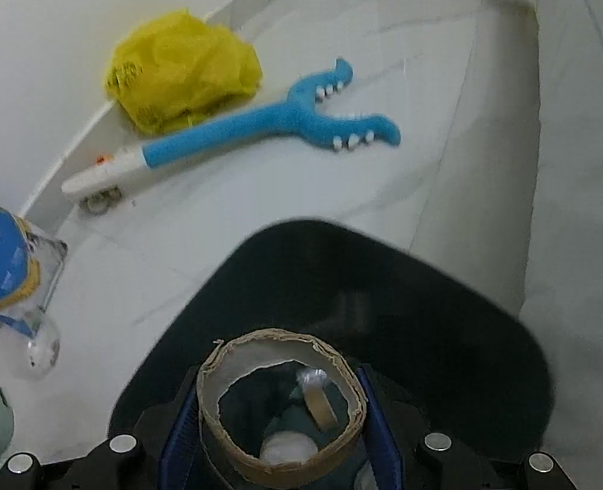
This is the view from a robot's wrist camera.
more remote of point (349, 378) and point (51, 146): point (51, 146)
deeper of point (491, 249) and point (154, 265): point (154, 265)
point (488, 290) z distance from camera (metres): 0.473
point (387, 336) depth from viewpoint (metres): 0.320
